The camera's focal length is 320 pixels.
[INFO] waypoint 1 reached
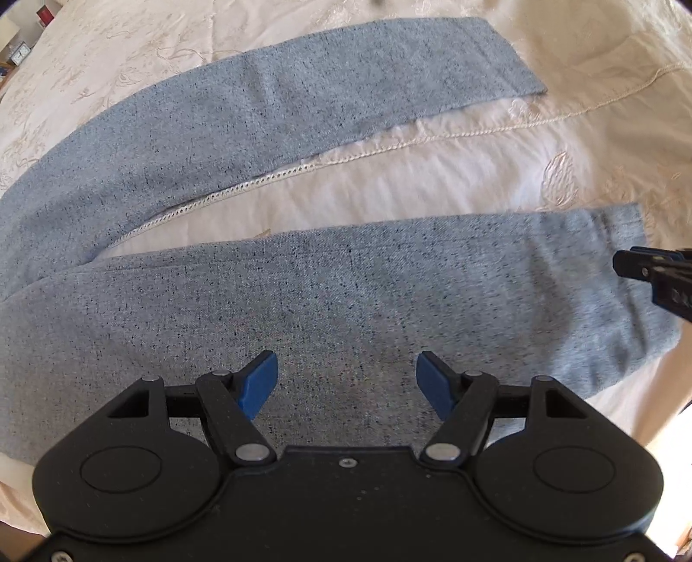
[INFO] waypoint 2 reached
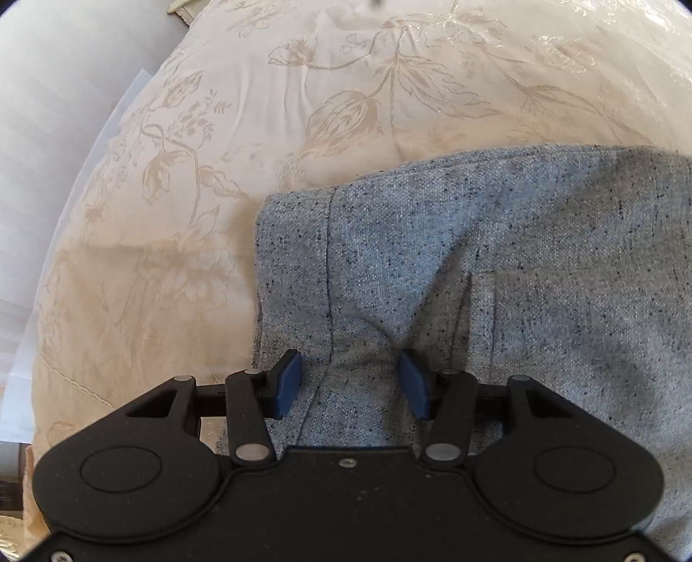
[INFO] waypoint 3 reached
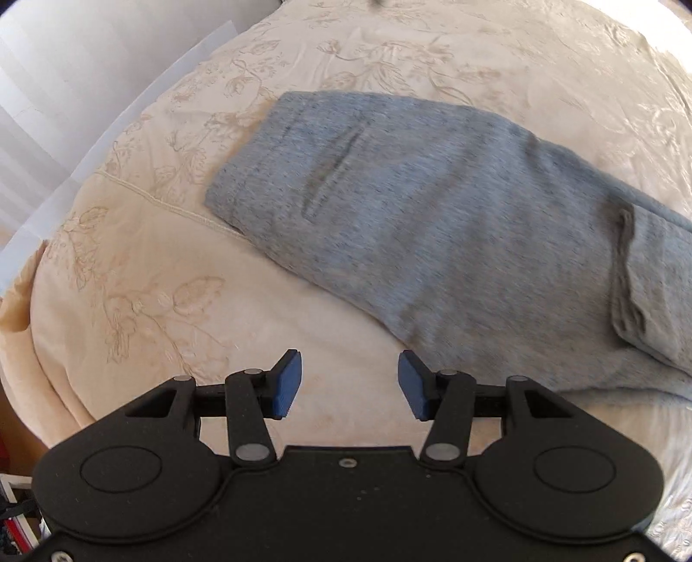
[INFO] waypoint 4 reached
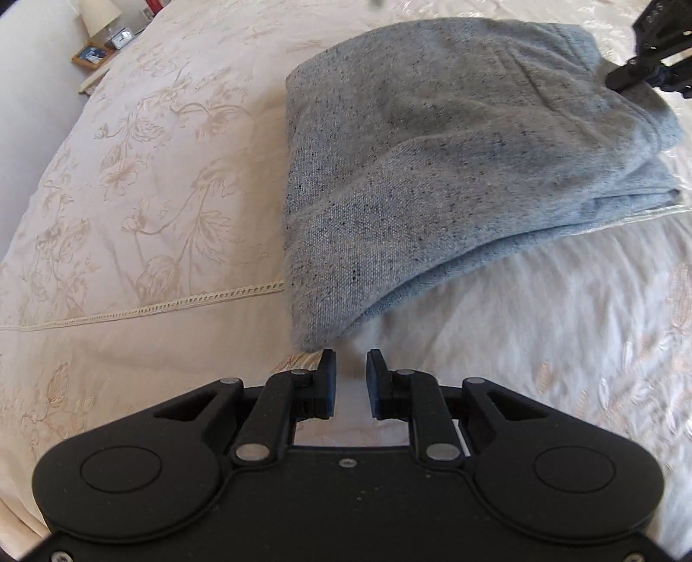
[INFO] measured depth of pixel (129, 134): 332 millimetres
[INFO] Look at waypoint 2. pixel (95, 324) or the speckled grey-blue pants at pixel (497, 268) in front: the speckled grey-blue pants at pixel (497, 268)
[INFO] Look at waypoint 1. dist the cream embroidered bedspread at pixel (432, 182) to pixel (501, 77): 165 millimetres
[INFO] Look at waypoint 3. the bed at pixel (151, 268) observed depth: 286 millimetres
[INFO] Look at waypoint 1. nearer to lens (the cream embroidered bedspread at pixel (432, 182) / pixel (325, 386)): pixel (325, 386)
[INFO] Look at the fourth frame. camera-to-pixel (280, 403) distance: 80 millimetres
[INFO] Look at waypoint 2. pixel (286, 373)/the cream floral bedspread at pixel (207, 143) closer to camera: pixel (286, 373)
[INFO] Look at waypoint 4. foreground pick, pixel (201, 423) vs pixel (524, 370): pixel (201, 423)
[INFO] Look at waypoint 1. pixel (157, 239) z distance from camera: 227 millimetres
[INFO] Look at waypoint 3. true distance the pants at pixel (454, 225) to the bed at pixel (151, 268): 293 millimetres
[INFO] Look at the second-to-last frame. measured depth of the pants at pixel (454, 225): 242 millimetres
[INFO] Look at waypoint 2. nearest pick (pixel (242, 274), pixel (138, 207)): pixel (242, 274)
